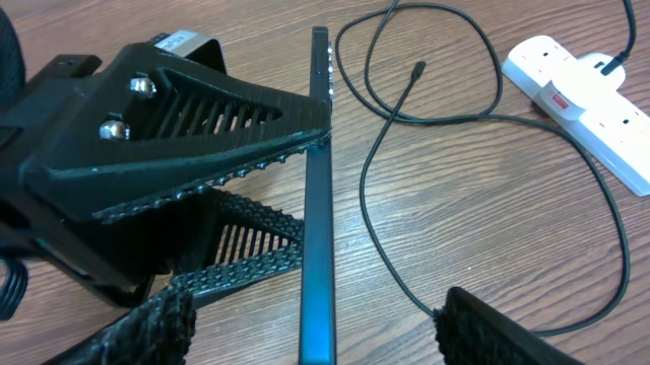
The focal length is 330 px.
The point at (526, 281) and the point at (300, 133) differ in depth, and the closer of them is the point at (300, 133).
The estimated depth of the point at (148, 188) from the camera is 92 mm.
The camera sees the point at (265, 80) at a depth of 411 mm.
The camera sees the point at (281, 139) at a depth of 99 mm.
